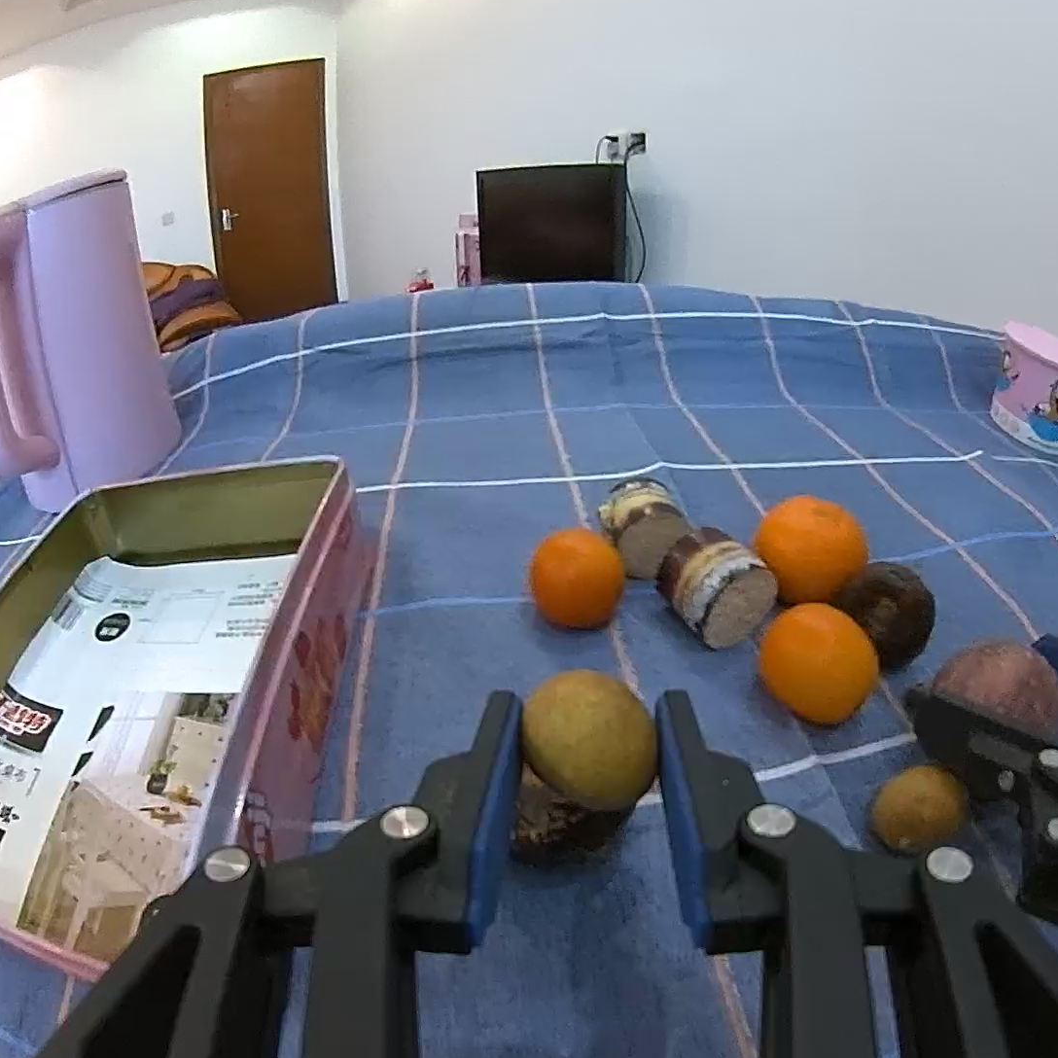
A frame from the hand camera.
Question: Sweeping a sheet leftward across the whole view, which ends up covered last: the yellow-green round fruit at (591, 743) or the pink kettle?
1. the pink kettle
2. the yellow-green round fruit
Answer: 1

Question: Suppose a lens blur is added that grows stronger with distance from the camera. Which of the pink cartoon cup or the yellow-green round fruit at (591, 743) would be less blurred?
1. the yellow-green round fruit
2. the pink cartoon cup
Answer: 1

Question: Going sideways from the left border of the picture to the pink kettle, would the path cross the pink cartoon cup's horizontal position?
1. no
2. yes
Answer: 1

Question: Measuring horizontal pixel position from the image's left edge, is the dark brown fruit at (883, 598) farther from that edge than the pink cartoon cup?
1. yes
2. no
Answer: 2

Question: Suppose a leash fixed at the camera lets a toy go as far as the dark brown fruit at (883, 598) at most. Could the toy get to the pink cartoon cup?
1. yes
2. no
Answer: 2

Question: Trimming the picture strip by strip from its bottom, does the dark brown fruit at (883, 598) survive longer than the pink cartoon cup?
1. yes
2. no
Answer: 2

